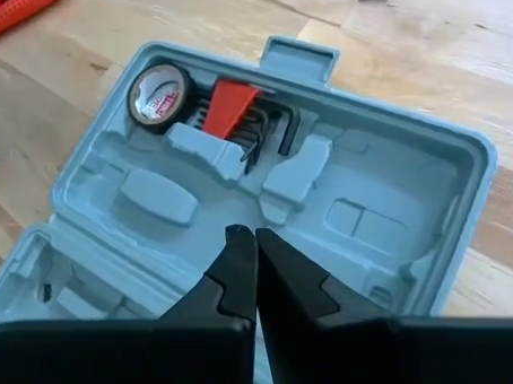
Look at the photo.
**Left or right: which way does the grey-blue tool case @ [371, 190] travel to reach the red bit holder @ [235, 94] in this shot?**
left

**On screen, must the grey-blue tool case @ [371, 190] move down or up to reach the red bit holder @ [235, 94]?**
up

